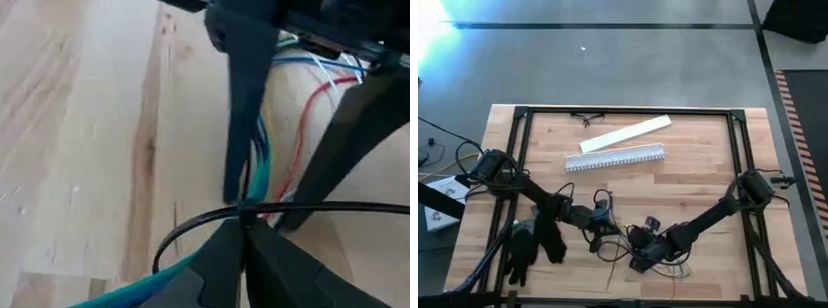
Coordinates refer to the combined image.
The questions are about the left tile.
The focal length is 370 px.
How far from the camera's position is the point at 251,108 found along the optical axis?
6.21 inches

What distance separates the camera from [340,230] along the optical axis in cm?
18.0

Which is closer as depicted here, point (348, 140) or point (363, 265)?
point (348, 140)

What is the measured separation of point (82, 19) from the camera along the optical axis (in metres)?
0.235

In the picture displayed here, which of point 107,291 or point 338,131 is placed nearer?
point 107,291

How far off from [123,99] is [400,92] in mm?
130

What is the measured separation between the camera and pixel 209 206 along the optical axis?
0.165 m

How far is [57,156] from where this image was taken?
0.158m

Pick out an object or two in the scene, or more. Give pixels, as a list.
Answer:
- cables [258, 175]
- thin black ziptie [350, 208]

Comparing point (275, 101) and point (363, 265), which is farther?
point (275, 101)

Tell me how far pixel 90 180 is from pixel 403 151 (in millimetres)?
205

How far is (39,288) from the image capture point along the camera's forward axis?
120mm

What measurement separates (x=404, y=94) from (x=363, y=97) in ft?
0.047

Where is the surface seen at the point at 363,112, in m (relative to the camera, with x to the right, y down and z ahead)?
(0.062, -0.016, 0.143)

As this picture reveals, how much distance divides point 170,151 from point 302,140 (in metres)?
0.085

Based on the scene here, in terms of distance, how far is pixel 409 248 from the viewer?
0.186 meters

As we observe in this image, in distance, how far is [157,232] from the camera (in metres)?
0.148

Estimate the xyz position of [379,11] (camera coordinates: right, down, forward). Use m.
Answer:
(0.065, -0.052, 0.138)
